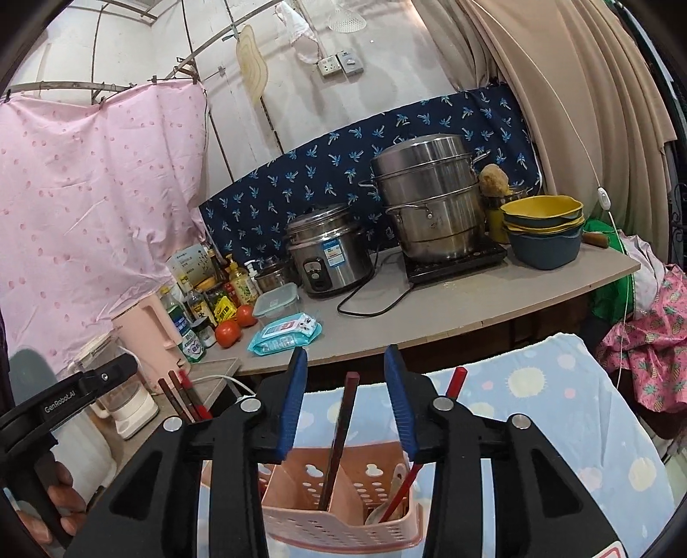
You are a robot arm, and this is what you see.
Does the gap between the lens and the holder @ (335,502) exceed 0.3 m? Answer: No.
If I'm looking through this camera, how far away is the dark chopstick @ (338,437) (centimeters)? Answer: About 17.8 cm.
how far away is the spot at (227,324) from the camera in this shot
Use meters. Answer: About 0.763 m.
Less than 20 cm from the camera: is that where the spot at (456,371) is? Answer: Yes.
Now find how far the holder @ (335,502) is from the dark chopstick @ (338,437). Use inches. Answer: About 2.5 in.
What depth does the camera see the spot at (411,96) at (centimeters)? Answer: About 87.2 cm.
